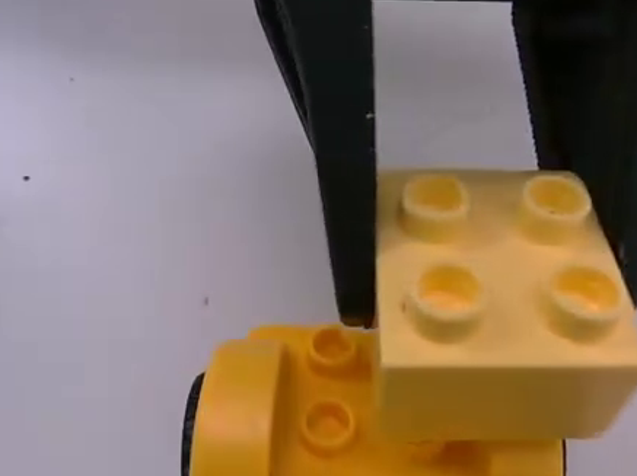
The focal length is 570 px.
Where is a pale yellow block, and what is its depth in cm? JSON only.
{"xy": [497, 382], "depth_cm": 6.9}
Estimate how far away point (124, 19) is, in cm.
22.3
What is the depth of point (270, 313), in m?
0.136
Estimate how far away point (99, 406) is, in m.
0.116
